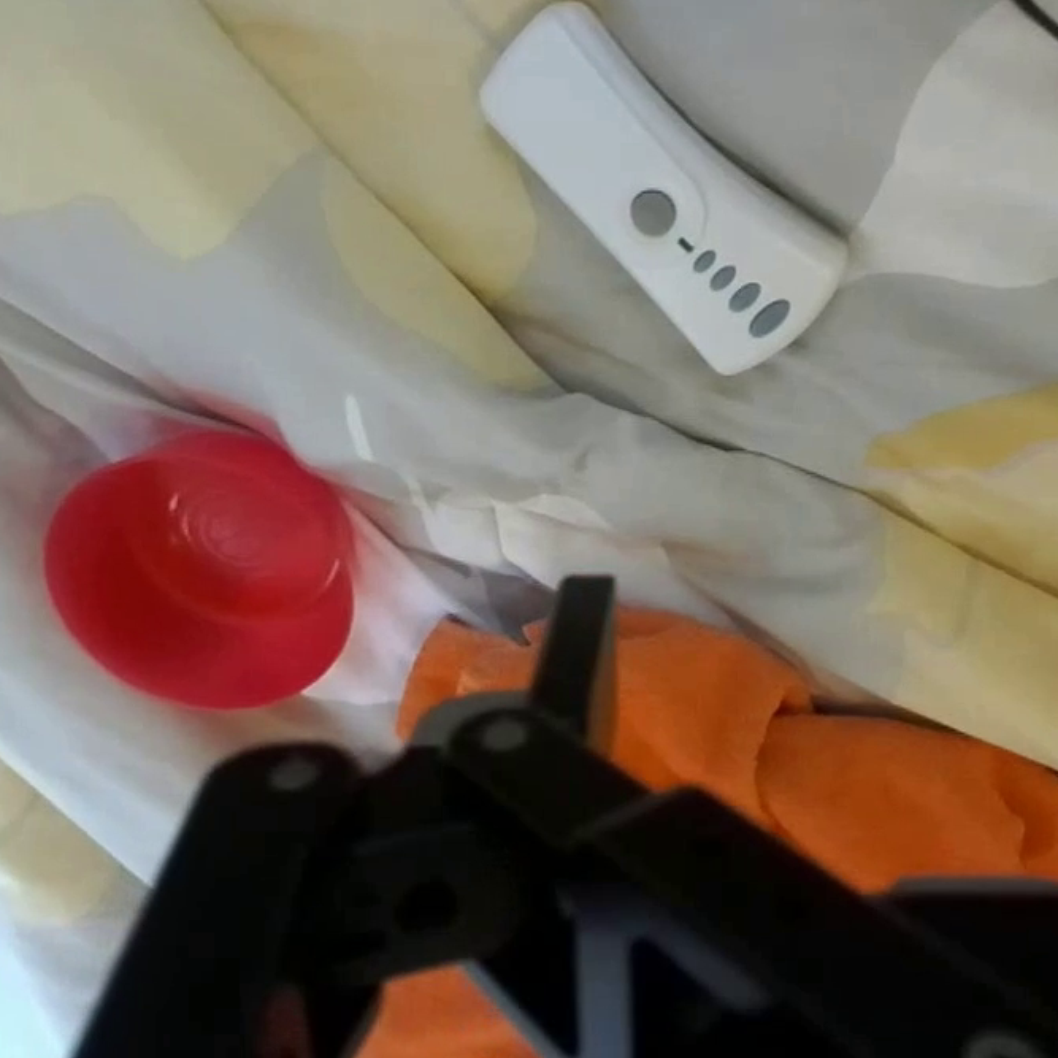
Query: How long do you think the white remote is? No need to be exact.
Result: 13 cm
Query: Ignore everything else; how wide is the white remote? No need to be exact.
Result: 5 cm
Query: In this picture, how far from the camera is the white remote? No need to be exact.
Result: 37 cm
